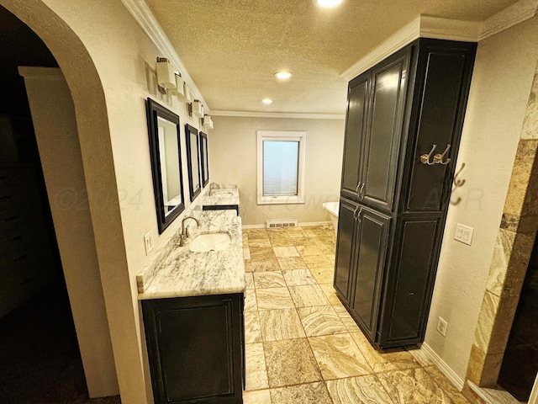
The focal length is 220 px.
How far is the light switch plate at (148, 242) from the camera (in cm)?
134.5
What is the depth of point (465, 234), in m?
1.504
